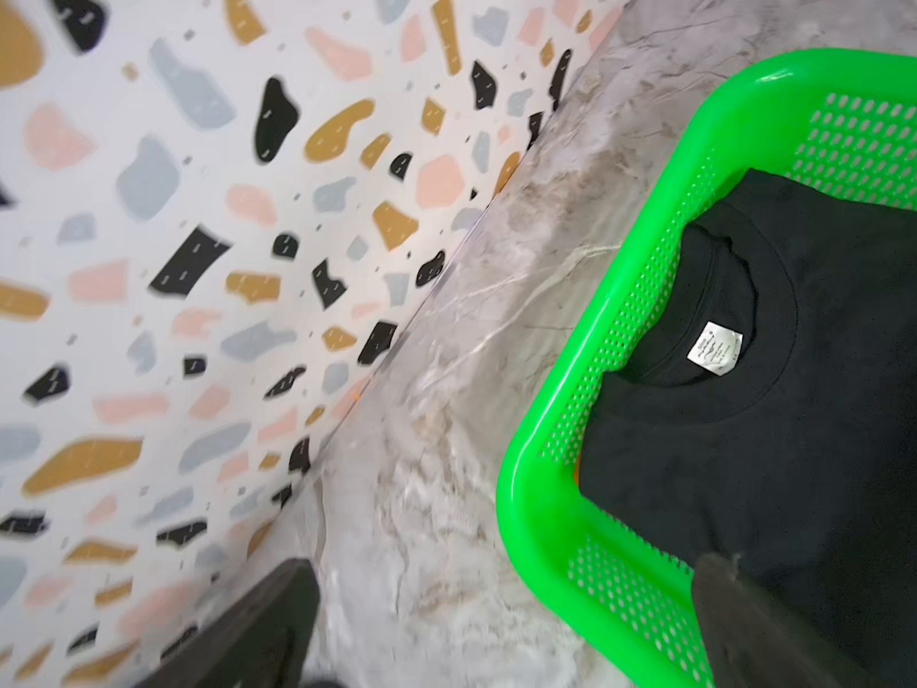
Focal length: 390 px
### Is the black t-shirt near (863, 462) left or right of the gripper, and by how much?
Just about 21.2 cm right.

### Is the black t-shirt beyond where the jaws end up after a 15 cm advance along their pointing direction? Yes or no?
no

